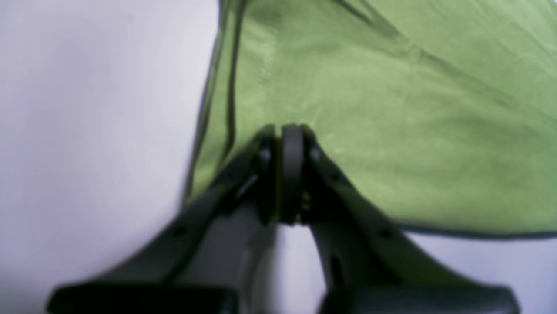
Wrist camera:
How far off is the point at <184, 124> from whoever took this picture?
4.2 in.
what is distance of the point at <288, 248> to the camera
4.7 in.
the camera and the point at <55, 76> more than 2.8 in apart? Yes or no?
Yes.
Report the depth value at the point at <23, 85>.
3.5 in.
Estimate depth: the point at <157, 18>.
4.0 in.
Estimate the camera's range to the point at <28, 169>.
3.5 in.
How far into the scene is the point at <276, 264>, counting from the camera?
4.6 in.
